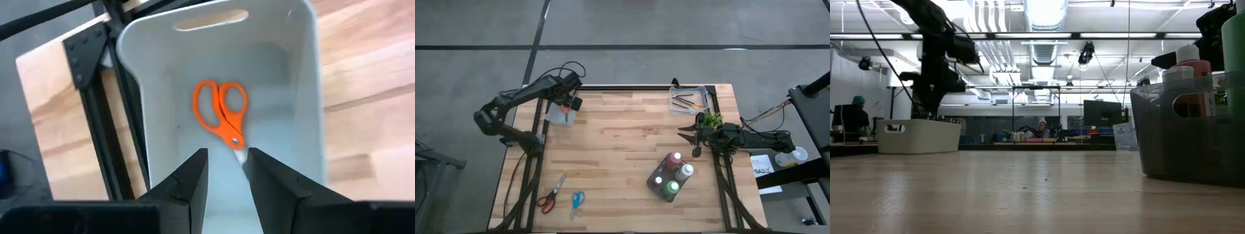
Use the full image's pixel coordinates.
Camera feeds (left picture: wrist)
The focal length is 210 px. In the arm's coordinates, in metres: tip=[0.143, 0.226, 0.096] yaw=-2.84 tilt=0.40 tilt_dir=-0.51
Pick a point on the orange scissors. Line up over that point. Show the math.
Orange scissors: at (223, 120)
Going straight down, the gripper lands at: (249, 131)
Gap right in the picture ≈ -0.027 m
Gap up in the picture ≈ 0.011 m
Picture right, in the arm's axes = (cos(yaw), sin(yaw)) = (cos(-2.84), sin(-2.84)) = (-0.955, -0.297)
Picture up, in the arm's axes = (-sin(yaw), cos(yaw)) = (0.297, -0.955)
Move = gap right * picture right + gap up * picture up = -0.027 * (-0.955, -0.297) + 0.011 * (0.297, -0.955) = (0.029, -0.002) m
Goal = tip + move = (0.143, 0.226) + (0.029, -0.002) = (0.172, 0.224) m
Length of the move = sqrt(0.029^2 + (-0.002)^2) = 0.029 m
Lined up before moving (within 0.02 m)? 0.029 >= 0.02, so no
